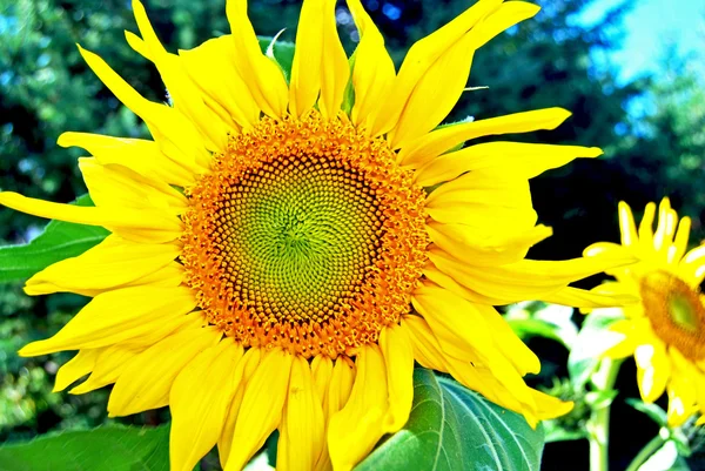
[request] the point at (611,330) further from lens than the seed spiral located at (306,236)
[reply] Yes
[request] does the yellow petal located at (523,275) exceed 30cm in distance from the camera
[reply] Yes
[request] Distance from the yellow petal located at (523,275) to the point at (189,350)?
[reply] 16.7cm
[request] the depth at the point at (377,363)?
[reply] 52.9cm
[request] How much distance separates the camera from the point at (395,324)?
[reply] 54.1cm
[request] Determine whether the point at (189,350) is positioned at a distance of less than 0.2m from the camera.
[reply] No
